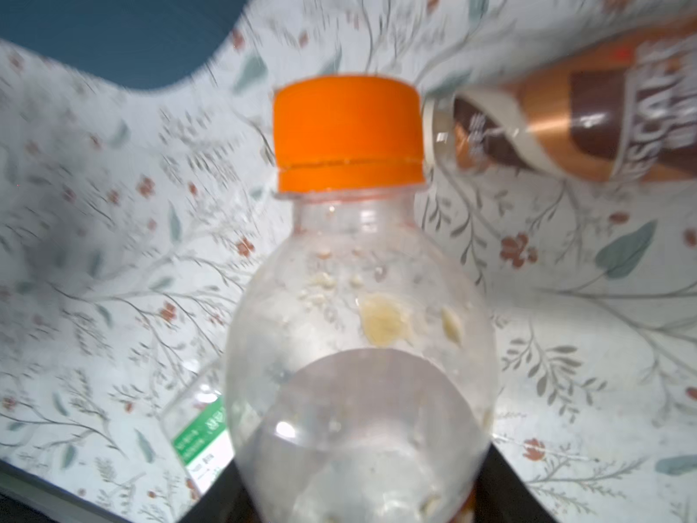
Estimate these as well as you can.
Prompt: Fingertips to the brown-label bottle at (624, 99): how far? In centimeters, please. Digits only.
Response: 13.7

